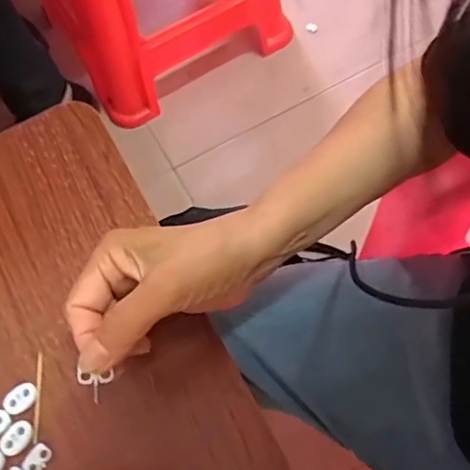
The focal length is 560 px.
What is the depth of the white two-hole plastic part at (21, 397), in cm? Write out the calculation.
Edges: (4, 409), (36, 388)
True span: about 2.5 cm
Apparent span = sqrt((36 - 4)^2 + (409 - 388)^2) = 38 px
Distance from the camera = focal length * true span / apparent span = 560 * 2.5 / 38 = 36.8 cm
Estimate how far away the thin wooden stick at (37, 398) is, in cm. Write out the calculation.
Edges: (41, 351), (35, 444)
True span: about 6.1 cm
Apparent span = sqrt((41 - 35)^2 + (444 - 351)^2) = 93 px
Distance from the camera = focal length * true span / apparent span = 560 * 6.1 / 93 = 36.7 cm
